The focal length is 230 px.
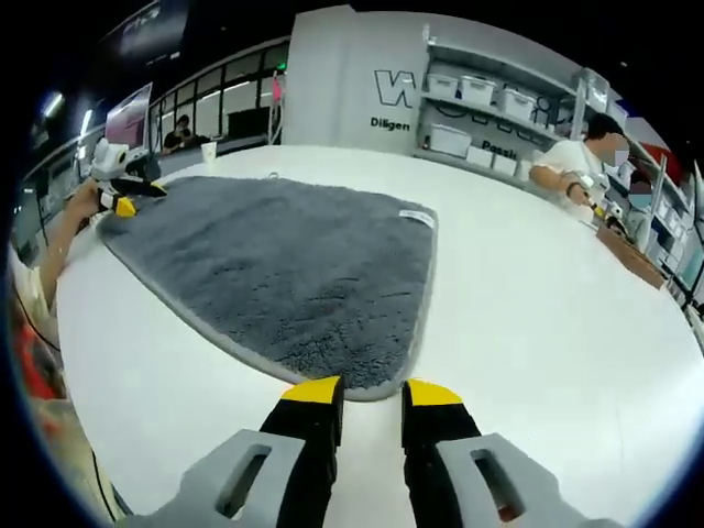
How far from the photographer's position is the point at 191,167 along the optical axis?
66.1 cm

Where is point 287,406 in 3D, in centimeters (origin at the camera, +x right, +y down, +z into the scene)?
(-3.1, 5.2, 7.9)

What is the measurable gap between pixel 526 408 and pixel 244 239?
0.299 meters

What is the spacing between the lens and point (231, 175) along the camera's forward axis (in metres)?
0.492

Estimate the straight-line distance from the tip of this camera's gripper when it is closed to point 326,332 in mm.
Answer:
45

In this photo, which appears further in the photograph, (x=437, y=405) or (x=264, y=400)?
(x=264, y=400)

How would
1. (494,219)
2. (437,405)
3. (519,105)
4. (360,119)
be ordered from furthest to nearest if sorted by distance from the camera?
1. (360,119)
2. (519,105)
3. (494,219)
4. (437,405)

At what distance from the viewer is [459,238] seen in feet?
0.956

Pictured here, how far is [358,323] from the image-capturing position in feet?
0.513

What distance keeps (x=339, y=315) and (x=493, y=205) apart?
19.34 inches

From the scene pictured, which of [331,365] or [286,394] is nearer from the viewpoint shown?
[286,394]

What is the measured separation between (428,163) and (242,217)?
32.35 inches

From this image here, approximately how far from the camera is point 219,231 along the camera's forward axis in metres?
0.244

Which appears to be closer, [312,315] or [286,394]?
[286,394]

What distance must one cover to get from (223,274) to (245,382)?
109mm

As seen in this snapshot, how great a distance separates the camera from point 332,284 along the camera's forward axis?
18.7 centimetres

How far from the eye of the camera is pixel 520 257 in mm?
273

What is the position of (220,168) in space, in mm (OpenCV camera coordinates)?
(-460, -340, 586)

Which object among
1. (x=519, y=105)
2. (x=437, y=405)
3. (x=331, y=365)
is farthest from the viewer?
(x=519, y=105)

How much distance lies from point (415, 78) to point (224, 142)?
7.265ft

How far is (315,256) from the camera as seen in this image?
0.710ft

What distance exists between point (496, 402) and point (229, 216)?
14.15 inches

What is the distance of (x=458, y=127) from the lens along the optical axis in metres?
2.019

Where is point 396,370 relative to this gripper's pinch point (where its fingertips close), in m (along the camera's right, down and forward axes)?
(0.008, 0.001, 0.003)

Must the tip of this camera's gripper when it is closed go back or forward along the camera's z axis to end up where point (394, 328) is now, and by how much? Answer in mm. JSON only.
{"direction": "forward", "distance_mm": 29}

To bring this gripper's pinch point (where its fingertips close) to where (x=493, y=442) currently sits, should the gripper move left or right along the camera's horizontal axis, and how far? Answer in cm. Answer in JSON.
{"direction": "right", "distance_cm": 2.9}

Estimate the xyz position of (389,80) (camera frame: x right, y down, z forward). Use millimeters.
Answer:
(286, -2176, 1930)
